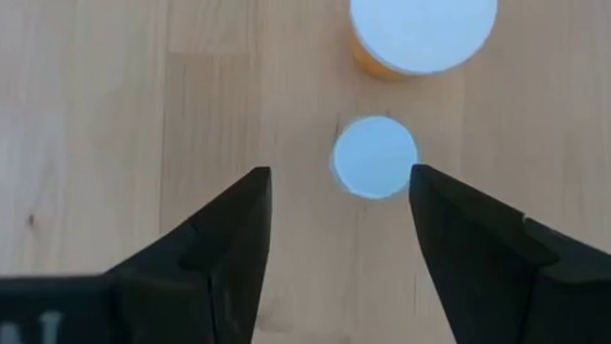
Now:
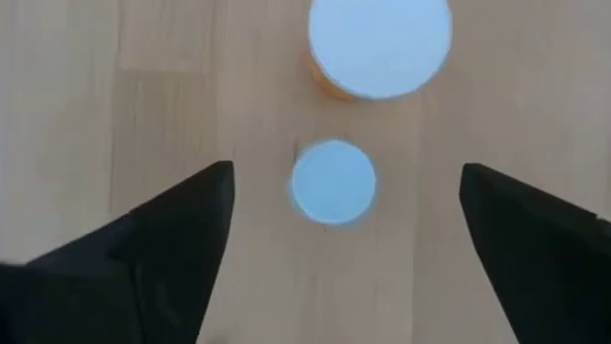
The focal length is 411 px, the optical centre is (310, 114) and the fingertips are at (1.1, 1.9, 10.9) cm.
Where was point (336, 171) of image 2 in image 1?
[378, 146]
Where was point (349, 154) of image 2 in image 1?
[390, 129]
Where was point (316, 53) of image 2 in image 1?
[358, 31]
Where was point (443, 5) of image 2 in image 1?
out of view
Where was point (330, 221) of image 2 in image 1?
[372, 196]
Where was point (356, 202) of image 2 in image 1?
[397, 177]
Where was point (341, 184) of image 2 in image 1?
[382, 158]
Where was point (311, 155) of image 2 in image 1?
[352, 131]
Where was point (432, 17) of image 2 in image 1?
out of view
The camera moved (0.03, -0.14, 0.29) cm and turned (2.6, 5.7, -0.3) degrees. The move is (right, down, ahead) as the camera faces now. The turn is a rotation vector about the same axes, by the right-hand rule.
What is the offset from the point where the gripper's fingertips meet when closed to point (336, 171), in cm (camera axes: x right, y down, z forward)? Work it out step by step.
Same point in image 1: (378, 146)
Lens distortion: small
Corrected for the turn = (378, 146) rotated by (-2.6, -5.7, 0.3) degrees = (337, 165)
Shift in y = 165 − 171 = -6 px, too small to triangulate
Depth by eye ≈ 12.8 cm
Right of the camera = (x − centre x) × depth ÷ focal length = (336 − 310) × 12.8 ÷ 411 = 0.8 cm
Down from the camera = (y − centre y) × depth ÷ focal length = (171 − 114) × 12.8 ÷ 411 = 1.8 cm
Offset = (right, down, depth) − fingertips = (0.8, 1.8, 12.8) − (1.1, 1.9, 10.9) = (-0.3, -0.1, 1.9) cm
Between the fingers? no
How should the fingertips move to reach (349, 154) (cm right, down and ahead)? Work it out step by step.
Same point in image 1: (390, 129)
Lens distortion: small
Corrected for the turn = (390, 129) rotated by (-2.6, -5.7, 0.3) degrees = (348, 148)
Shift in y = 148 − 154 = -6 px, too small to triangulate
Depth by eye ≈ 12.9 cm
Right of the camera = (x − centre x) × depth ÷ focal length = (349 − 310) × 12.9 ÷ 411 = 1.2 cm
Down from the camera = (y − centre y) × depth ÷ focal length = (154 − 114) × 12.9 ÷ 411 = 1.3 cm
Offset = (right, down, depth) − fingertips = (1.2, 1.3, 12.9) − (1.1, 1.9, 10.9) = (0.1, -0.6, 2.0) cm
Between the fingers? no
